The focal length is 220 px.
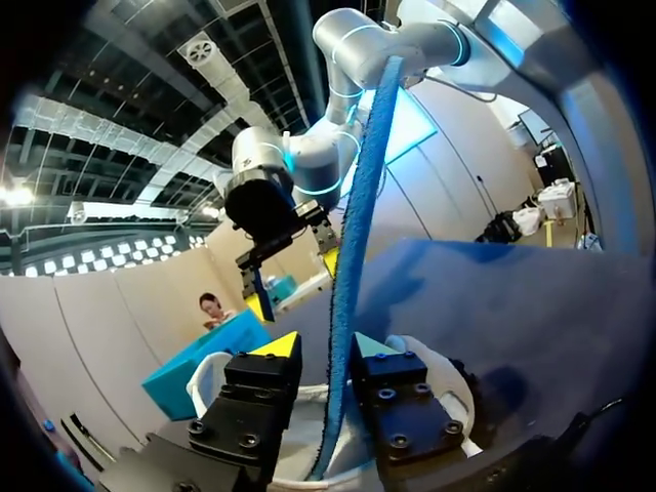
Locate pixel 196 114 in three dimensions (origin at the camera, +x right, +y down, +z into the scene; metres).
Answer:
(-2.637, -2.786, 3.167)

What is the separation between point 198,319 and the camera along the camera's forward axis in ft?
6.816

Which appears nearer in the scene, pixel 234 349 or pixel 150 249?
pixel 234 349

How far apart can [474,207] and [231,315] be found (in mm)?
2733

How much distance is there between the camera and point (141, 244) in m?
4.196

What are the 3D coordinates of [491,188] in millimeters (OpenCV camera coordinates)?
(1819, -695, 1799)

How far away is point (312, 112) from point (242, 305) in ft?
16.243

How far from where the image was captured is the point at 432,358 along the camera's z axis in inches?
3.68

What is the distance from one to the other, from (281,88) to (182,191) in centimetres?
377.1

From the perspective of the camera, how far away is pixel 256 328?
661 mm

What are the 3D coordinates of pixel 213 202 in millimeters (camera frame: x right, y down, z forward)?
(-3501, -1523, 6007)

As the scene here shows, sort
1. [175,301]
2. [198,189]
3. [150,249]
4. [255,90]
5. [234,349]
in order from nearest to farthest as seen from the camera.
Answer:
[234,349] → [175,301] → [255,90] → [150,249] → [198,189]

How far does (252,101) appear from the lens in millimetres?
3569

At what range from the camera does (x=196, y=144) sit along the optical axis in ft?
12.105

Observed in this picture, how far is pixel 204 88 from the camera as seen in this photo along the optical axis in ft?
9.011

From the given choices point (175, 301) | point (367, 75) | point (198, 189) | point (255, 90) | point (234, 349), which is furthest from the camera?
point (198, 189)

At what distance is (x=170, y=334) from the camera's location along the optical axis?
1.658 metres

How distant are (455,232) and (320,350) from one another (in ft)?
6.925

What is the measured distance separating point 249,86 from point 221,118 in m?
0.885

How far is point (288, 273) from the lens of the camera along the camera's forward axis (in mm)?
2457

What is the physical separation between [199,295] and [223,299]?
1.148 ft

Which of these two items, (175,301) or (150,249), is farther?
(150,249)

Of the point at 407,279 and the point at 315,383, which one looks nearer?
the point at 315,383
